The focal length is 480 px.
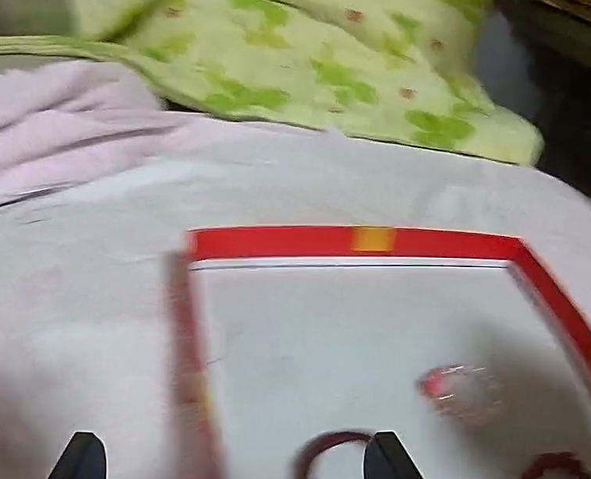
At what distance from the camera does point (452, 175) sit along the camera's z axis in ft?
1.78

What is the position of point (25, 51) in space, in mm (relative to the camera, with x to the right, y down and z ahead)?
(-330, -256, 507)

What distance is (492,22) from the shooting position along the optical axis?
90.7cm

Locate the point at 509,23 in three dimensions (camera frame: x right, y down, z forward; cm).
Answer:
(47.8, -48.7, 90.3)

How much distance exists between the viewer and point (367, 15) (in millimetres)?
689

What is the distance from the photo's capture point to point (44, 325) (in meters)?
0.24

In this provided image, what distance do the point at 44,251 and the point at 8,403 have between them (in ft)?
0.45

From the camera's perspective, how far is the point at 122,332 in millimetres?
252

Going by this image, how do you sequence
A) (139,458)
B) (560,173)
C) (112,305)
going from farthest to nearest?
(560,173), (112,305), (139,458)

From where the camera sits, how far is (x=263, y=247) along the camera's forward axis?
1.016 feet

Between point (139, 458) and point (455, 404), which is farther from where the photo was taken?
point (455, 404)

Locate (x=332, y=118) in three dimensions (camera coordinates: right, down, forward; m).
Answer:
(0.048, -0.151, 0.585)

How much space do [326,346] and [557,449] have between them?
15.5 cm

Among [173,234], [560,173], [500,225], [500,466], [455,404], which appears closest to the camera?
[500,466]

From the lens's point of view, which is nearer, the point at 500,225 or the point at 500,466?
the point at 500,466

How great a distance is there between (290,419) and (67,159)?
0.32 m

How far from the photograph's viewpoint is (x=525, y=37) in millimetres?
924

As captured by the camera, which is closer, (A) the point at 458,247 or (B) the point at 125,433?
(B) the point at 125,433

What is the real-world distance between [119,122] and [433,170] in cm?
34.7

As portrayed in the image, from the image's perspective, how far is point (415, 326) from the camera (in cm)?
29.0

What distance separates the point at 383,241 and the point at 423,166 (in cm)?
24.5

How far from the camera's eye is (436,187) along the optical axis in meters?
0.50

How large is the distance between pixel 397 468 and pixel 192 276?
0.21 metres
